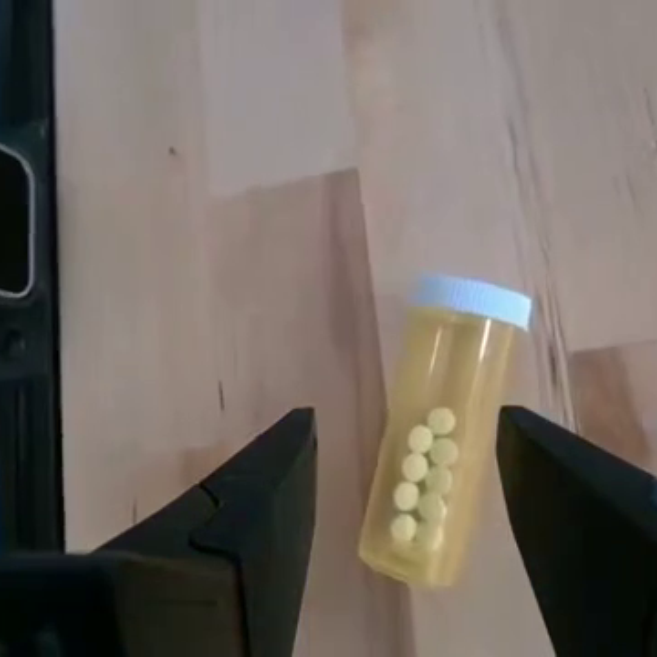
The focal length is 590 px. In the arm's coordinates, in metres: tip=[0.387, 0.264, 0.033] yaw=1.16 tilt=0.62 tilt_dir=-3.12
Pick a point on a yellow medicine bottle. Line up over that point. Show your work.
Yellow medicine bottle: pixel (438, 455)
Going straight down, the gripper lands at: (443, 431)
Gap right in the picture ≈ -0.001 m
Gap up in the picture ≈ -0.005 m
Picture right, in the arm's axes = (cos(yaw), sin(yaw)) = (cos(1.16), sin(1.16)) = (0.399, 0.917)
Picture up, in the arm's axes = (-sin(yaw), cos(yaw)) = (-0.917, 0.399)
Move = gap right × picture right + gap up × picture up = -0.001 × (0.399, 0.917) + (-0.005) × (-0.917, 0.399) = (0.004, -0.003) m
Goal = tip + move = (0.387, 0.264) + (0.004, -0.003) = (0.391, 0.261) m
Distance to move = √(0.004² + (-0.003)²) = 0.005 m
Lined up to begin with (within 0.02 m)? 0.005 < 0.02, so yes
